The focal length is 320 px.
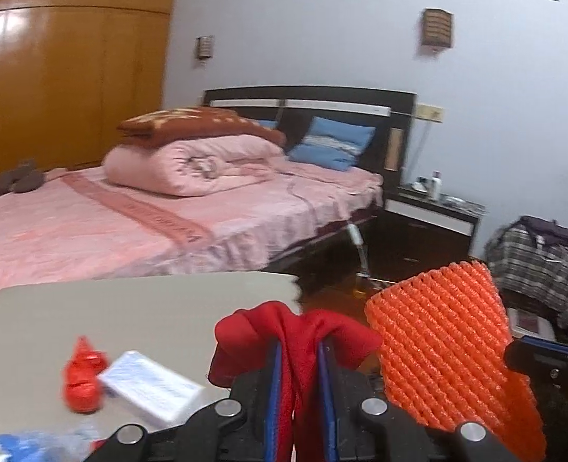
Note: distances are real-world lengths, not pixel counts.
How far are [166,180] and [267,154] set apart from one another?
0.564m

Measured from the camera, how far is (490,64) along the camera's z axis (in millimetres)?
1371

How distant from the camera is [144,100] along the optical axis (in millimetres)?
3145

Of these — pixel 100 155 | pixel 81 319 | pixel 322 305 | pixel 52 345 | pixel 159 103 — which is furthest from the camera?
pixel 159 103

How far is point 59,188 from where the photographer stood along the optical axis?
136.4cm

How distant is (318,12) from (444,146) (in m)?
1.334

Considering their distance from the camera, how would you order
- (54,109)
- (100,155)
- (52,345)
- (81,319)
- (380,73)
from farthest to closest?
(100,155), (54,109), (380,73), (81,319), (52,345)

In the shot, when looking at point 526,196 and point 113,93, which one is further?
point 113,93

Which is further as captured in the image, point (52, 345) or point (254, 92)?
point (254, 92)

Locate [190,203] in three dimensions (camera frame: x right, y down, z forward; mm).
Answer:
(-342, -106, 1151)

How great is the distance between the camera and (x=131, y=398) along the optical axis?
0.254m

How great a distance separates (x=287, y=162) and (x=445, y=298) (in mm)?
1814

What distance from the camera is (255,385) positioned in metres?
0.089

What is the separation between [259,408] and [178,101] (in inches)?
140.09

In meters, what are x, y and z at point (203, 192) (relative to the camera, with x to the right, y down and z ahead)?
(-0.319, -0.154, 1.243)

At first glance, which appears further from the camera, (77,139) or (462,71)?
(77,139)

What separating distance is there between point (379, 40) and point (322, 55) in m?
0.430

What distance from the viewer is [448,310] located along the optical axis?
175mm

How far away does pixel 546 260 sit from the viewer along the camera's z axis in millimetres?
1168

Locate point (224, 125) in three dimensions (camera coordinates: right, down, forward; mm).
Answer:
(-252, -449, 1301)

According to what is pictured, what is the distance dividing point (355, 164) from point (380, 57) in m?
0.742

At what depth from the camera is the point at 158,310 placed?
440 mm

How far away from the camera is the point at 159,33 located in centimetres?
295.3
